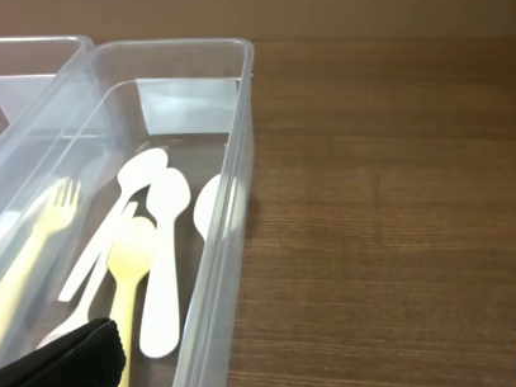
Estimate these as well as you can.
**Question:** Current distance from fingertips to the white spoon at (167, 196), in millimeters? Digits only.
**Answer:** 263

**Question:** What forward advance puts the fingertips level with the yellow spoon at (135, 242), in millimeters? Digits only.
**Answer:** 177

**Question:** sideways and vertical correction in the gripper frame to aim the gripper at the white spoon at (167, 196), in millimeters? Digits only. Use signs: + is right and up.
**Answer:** -123, -69

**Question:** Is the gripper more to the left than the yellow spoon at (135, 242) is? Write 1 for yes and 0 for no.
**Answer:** 0

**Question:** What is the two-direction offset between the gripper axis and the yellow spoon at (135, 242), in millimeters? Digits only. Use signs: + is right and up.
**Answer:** -133, -84

